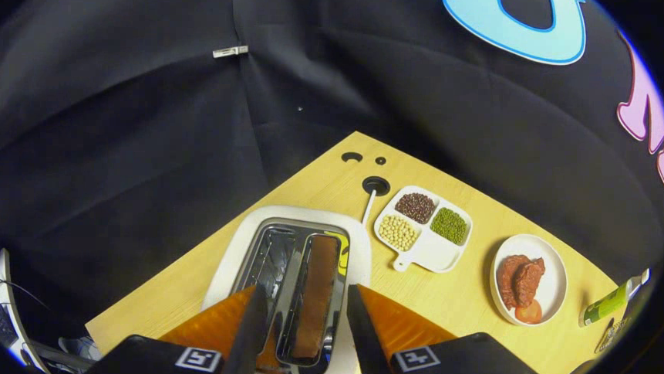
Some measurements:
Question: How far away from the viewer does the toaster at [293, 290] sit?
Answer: 17.7 centimeters

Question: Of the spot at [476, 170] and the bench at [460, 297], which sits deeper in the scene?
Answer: the spot at [476, 170]

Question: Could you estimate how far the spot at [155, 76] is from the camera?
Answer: 45.9 centimeters

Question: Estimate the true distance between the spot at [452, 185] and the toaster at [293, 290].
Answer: 46.7 centimeters

